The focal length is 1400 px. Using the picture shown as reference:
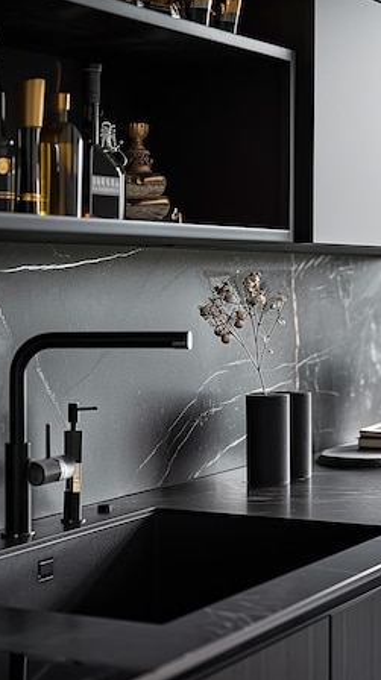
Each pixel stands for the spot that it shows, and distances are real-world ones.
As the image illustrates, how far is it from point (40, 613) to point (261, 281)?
153cm

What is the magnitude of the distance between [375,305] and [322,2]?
4.26ft

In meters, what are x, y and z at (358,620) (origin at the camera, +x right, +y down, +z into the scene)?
(0.24, 0.40, 2.03)

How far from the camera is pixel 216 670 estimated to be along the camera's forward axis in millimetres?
1667

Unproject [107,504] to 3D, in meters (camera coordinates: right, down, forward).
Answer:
(-0.16, 0.31, 2.63)

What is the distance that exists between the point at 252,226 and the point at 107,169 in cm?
47

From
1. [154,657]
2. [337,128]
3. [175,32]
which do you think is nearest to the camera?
[154,657]

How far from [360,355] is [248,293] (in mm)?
818

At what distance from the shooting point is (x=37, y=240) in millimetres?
2347

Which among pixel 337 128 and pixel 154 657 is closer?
pixel 154 657

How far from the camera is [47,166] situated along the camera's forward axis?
2104mm

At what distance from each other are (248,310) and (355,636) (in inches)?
46.5

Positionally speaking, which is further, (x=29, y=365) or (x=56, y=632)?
(x=29, y=365)

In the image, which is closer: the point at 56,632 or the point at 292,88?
the point at 56,632

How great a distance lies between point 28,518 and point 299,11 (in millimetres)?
1080

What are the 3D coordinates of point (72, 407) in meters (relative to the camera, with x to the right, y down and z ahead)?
(-0.20, 0.12, 2.40)

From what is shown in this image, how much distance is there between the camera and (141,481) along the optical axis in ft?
9.21

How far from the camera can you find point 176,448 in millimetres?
2938

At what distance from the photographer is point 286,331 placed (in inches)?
130

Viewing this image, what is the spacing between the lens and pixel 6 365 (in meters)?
2.42

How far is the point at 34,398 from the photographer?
97.7 inches

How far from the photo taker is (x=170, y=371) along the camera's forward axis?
9.53 ft

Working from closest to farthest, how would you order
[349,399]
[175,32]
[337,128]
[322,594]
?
[322,594], [175,32], [337,128], [349,399]
